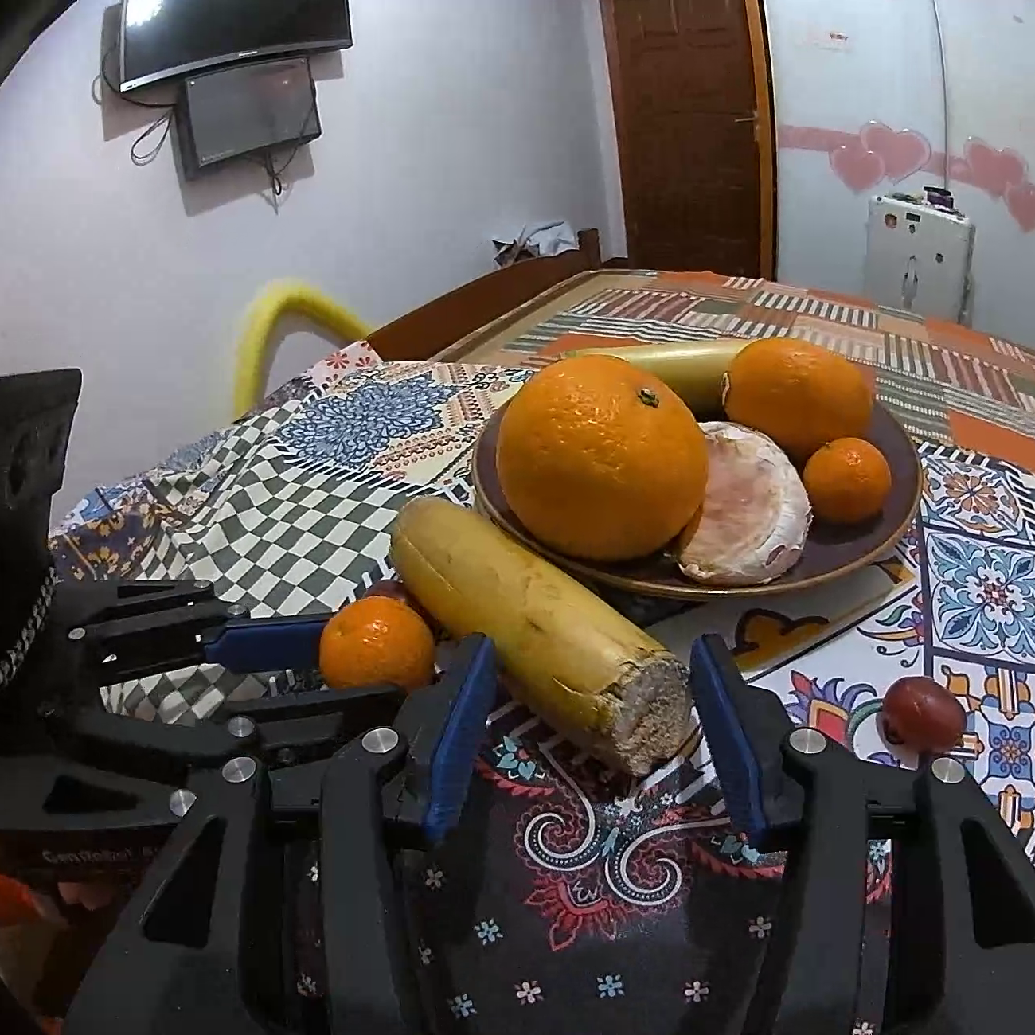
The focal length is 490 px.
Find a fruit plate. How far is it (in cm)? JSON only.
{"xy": [834, 551], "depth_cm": 14.6}
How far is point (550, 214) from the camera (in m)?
2.026
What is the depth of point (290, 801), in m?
0.061
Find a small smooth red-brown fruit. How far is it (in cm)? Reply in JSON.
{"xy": [919, 709], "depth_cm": 10.9}
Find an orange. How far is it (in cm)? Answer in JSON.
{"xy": [600, 455], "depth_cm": 12.9}
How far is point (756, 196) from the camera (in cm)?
201.0
